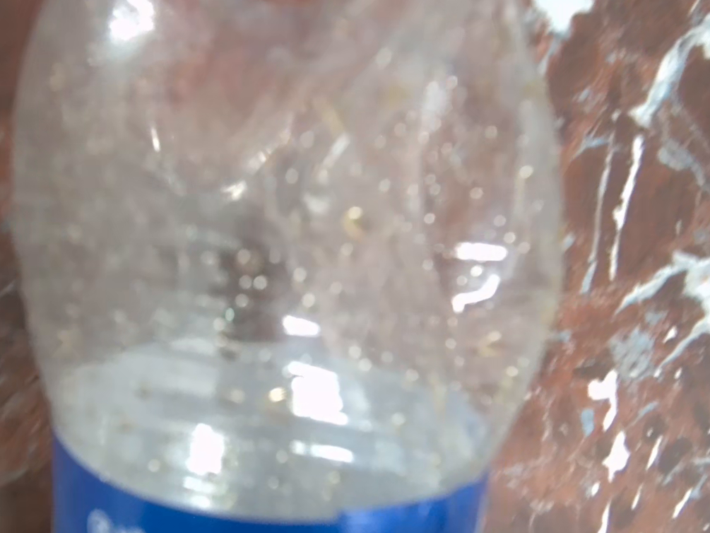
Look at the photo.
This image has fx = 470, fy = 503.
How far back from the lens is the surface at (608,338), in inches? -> 6.2 inches
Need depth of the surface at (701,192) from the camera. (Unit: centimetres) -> 16.8 centimetres
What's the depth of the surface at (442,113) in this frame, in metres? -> 0.119 metres
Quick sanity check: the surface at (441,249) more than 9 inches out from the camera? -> No
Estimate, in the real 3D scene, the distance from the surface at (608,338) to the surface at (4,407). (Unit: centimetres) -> 15.9 centimetres
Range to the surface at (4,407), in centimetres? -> 7.7 centimetres
